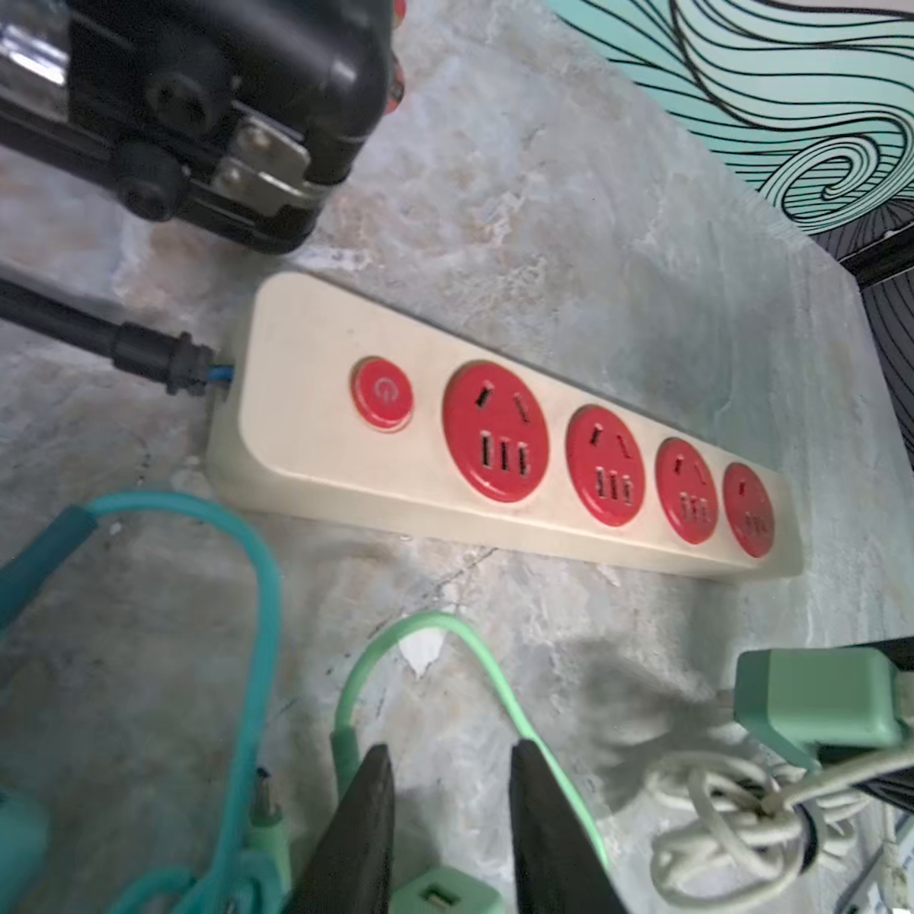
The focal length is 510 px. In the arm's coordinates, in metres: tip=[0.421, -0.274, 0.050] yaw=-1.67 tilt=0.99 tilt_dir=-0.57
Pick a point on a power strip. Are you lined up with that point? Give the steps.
Power strip: pixel (494, 430)
Where the gripper would land if lowered straight down: (357, 737)
Gap right in the picture ≈ 0.021 m
Gap up in the picture ≈ 0.070 m
Picture right, in the arm's axes = (cos(yaw), sin(yaw)) = (cos(-1.67), sin(-1.67)) = (-0.099, -0.995)
Picture up, in the arm's axes = (-sin(yaw), cos(yaw)) = (0.995, -0.099)
Move = gap right × picture right + gap up × picture up = 0.021 × (-0.099, -0.995) + 0.070 × (0.995, -0.099) = (0.068, -0.028) m
Goal = tip + move = (0.421, -0.274) + (0.068, -0.028) = (0.489, -0.302) m
Length of the move = √(0.068² + (-0.028)²) = 0.074 m
Lined up (within 0.02 m)? 0.074 ≥ 0.02, so no
